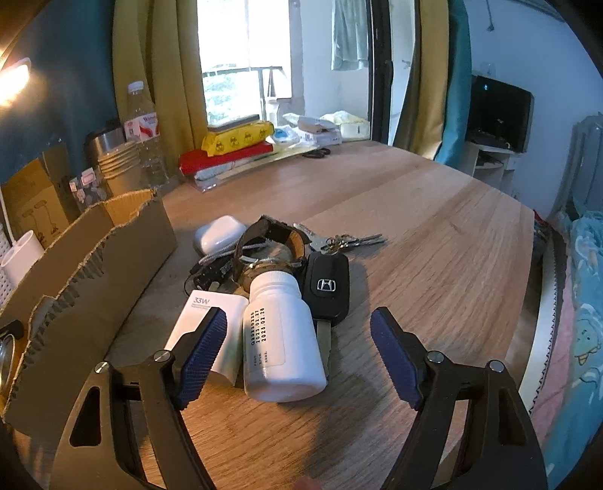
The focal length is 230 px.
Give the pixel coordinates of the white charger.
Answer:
[229,314]

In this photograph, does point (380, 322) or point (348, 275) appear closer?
point (380, 322)

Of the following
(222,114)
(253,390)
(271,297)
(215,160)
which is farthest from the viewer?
(222,114)

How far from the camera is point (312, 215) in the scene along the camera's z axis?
0.27 m

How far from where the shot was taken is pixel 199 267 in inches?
7.37

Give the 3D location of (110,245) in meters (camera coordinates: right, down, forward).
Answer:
(-0.144, 0.000, 0.136)

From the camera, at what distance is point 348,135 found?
504 mm

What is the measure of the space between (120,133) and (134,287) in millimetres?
322

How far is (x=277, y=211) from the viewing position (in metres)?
0.28

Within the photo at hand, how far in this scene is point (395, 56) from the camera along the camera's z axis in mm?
1170

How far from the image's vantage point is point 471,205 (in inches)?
10.64

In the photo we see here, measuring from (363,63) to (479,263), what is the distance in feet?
5.74

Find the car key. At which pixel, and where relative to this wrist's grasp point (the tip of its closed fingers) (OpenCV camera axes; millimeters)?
(326, 288), offset (20, -7, 35)

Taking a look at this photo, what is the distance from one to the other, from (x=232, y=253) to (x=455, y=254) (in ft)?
0.72

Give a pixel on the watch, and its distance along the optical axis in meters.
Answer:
[264,245], 0.227 meters

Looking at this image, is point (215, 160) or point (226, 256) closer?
point (226, 256)

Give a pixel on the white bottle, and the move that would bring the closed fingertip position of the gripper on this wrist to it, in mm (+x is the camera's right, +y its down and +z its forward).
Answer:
(280,339), offset (-9, 9, -21)

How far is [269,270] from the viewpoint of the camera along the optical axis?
6.28 inches

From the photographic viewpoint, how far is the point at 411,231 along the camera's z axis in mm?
234

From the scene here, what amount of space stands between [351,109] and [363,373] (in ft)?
8.52

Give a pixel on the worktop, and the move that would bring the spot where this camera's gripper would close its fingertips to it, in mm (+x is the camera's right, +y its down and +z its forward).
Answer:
(433, 241), offset (144, -42, 90)

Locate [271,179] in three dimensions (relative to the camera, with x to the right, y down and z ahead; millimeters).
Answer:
(-42, -107, 363)
